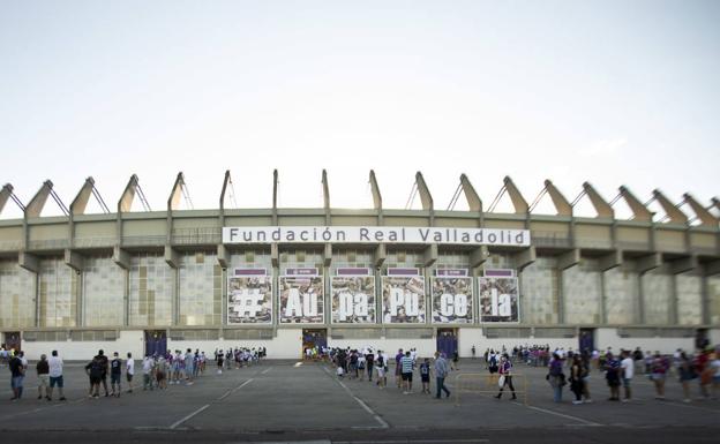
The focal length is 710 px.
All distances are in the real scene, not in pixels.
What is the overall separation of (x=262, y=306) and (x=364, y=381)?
26866 millimetres

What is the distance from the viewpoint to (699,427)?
19.4 meters

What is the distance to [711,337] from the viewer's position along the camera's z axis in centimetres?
7538

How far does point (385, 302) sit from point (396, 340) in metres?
3.67

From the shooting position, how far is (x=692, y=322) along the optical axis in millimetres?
75438

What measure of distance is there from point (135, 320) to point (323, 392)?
39.9 m

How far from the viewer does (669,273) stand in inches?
2977

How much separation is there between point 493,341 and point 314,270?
725 inches

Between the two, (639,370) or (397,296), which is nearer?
(639,370)

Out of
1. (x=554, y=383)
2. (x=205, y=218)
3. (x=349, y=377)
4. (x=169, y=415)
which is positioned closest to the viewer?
(x=169, y=415)

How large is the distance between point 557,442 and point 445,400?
11.9 m

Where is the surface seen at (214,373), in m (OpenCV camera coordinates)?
(-10.40, 10.77, 50.66)

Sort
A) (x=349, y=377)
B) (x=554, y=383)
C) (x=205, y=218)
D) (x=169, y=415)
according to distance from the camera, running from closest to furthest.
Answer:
(x=169, y=415) → (x=554, y=383) → (x=349, y=377) → (x=205, y=218)

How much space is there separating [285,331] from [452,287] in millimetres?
16451

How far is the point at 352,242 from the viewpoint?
6425cm

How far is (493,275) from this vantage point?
69.2 m

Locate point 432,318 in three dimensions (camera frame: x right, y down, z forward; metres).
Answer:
(6.85, 9.21, 67.50)

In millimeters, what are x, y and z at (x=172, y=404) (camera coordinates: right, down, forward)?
(-7111, 6914, 26953)

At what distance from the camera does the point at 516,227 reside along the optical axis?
2689 inches

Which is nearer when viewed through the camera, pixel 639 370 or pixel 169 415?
pixel 169 415

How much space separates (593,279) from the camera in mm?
72188

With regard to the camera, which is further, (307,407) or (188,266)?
(188,266)

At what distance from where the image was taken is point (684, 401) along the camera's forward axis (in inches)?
1073
